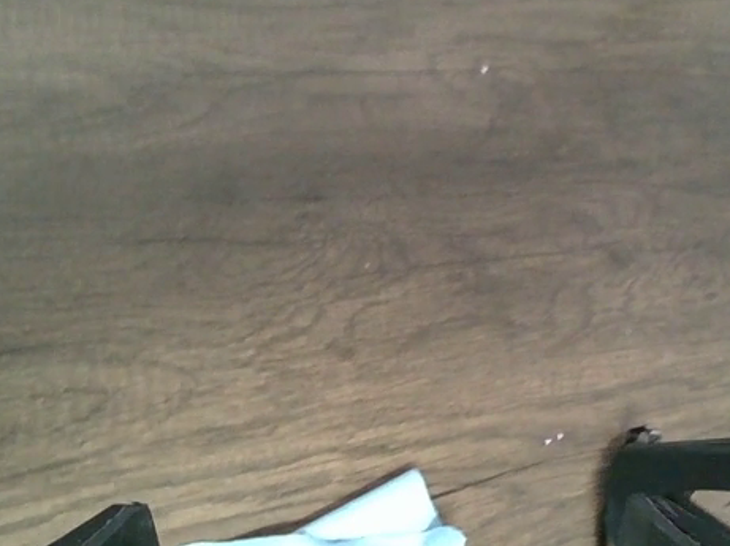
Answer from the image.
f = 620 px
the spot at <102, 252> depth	27.7 centimeters.
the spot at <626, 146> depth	40.8 centimeters.
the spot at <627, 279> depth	36.8 centimeters.
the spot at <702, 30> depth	48.0 centimeters.
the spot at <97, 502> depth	24.1 centimeters.
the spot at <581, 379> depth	33.3 centimeters.
